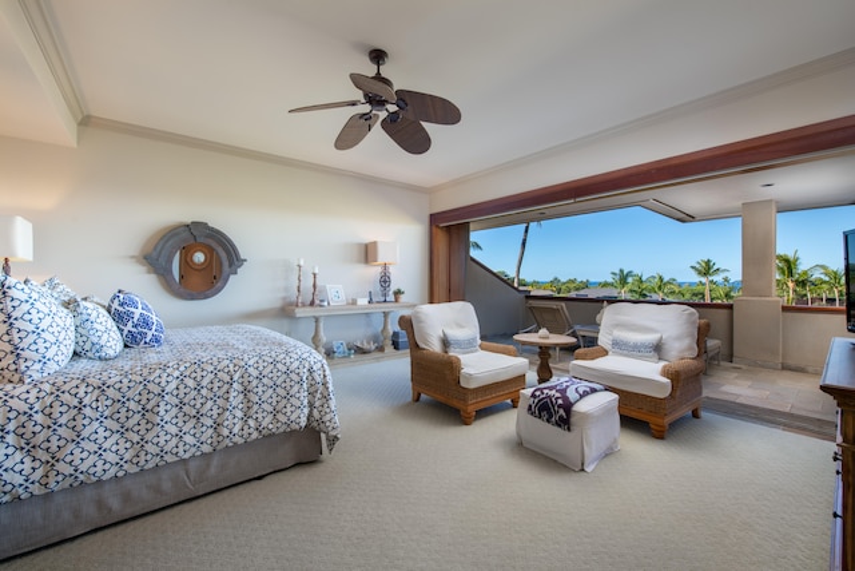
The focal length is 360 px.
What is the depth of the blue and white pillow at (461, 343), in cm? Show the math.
Edges: (443, 341), (479, 341)
Actual span ~ 35.6 cm
Span in the image = 479 - 443 = 36 px
Depth = focal length * actual span / span in the image = 360 * 35.6 / 36 = 356.0 cm
